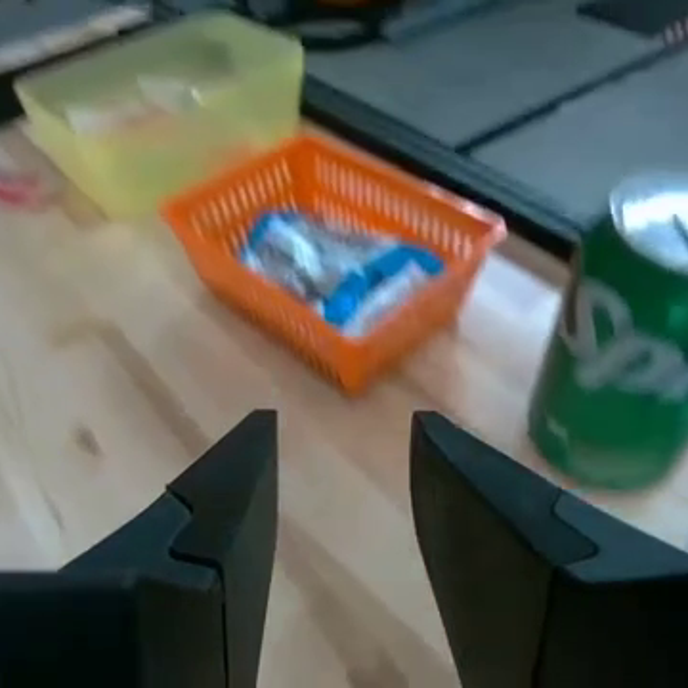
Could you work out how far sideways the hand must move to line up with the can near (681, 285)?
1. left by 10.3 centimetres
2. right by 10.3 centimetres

2

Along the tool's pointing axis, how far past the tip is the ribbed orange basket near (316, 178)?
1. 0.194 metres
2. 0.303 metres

2

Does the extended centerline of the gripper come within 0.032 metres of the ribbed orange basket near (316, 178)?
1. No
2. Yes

2

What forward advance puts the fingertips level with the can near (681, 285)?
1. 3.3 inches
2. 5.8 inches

1

